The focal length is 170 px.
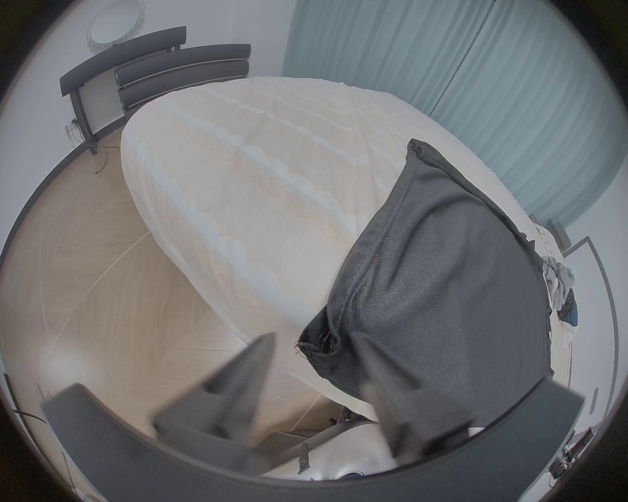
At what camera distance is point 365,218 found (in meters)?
0.135

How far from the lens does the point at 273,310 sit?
100 millimetres

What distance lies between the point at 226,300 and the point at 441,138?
805mm

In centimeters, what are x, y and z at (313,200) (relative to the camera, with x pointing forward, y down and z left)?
(12.9, -4.0, 0.1)

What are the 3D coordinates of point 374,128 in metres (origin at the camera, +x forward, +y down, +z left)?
(0.251, -0.219, -0.108)

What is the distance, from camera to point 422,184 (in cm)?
22.0

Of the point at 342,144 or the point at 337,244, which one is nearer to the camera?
the point at 337,244

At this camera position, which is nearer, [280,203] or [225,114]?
[280,203]

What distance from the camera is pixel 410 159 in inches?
9.20

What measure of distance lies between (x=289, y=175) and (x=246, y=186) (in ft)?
0.123

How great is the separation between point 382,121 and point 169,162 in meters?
0.400

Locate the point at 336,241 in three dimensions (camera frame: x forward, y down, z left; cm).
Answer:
(11.8, -0.7, -1.6)

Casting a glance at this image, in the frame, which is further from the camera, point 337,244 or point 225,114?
point 225,114

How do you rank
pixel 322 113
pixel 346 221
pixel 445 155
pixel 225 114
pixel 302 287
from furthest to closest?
pixel 445 155 → pixel 322 113 → pixel 225 114 → pixel 346 221 → pixel 302 287

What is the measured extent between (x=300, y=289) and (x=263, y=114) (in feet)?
0.753

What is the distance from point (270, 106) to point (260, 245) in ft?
0.795

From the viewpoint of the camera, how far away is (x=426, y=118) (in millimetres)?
668

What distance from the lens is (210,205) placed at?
4.44 inches

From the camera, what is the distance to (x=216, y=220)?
0.362ft

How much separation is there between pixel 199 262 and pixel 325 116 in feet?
0.893

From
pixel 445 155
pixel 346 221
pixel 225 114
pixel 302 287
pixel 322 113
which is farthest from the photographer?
pixel 445 155

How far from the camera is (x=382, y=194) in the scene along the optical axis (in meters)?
0.161

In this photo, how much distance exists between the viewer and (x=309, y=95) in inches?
10.97
